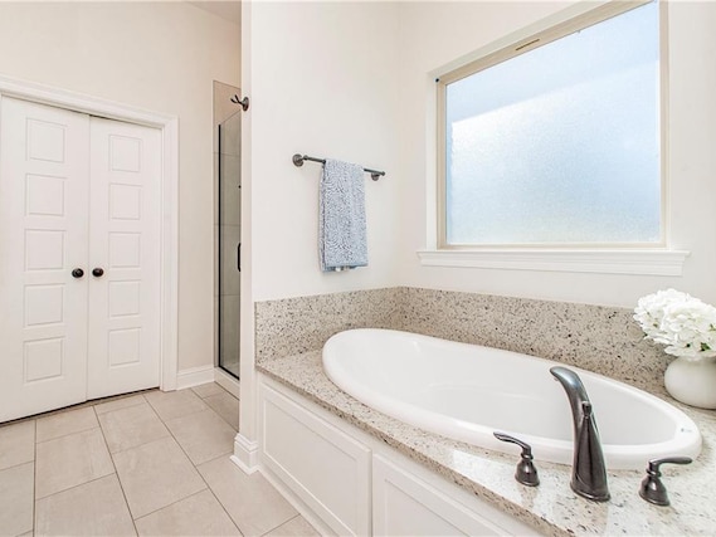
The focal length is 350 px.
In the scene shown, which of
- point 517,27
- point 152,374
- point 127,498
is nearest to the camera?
point 127,498

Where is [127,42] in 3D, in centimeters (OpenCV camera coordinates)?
(-157, -154, 233)

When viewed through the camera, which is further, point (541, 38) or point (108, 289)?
point (108, 289)

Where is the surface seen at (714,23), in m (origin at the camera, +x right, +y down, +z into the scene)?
(1.25, -0.86, 1.23)

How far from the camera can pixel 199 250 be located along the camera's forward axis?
104 inches

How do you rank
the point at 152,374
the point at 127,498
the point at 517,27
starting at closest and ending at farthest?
the point at 127,498 → the point at 517,27 → the point at 152,374

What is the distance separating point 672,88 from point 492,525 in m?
1.60

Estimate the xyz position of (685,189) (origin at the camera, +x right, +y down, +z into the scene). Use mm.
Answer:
(1198, -290, 1287)

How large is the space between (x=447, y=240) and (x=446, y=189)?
0.32 meters

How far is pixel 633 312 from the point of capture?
1.38m

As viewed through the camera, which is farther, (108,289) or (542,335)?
(108,289)

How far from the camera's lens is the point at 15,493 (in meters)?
1.40

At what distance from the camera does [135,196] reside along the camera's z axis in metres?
2.42

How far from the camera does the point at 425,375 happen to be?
1718 millimetres

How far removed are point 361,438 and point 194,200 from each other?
2.26 meters

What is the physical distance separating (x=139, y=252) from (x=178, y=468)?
1.54m

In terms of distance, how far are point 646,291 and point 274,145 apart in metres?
1.68

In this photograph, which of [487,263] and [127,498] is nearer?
[127,498]

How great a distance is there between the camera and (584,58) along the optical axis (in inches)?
62.8

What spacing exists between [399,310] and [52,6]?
9.23 ft

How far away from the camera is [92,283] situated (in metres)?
2.28

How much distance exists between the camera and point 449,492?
0.83 metres

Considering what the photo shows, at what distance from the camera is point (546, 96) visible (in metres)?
1.72
